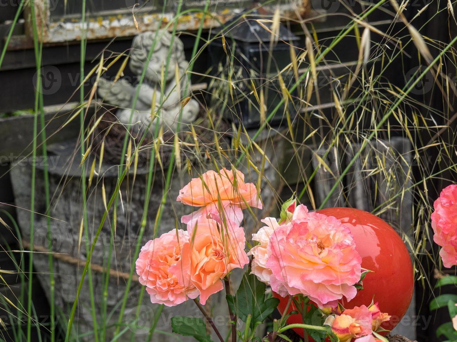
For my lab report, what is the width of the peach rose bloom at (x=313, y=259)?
The true width of the peach rose bloom at (x=313, y=259) is 8.8 cm.
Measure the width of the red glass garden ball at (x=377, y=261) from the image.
Measured across, the red glass garden ball at (x=377, y=261) comes to 14.7 cm.
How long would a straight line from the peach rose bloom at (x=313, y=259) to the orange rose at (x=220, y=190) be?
The actual distance between the peach rose bloom at (x=313, y=259) and the orange rose at (x=220, y=190) is close to 11.6 cm.
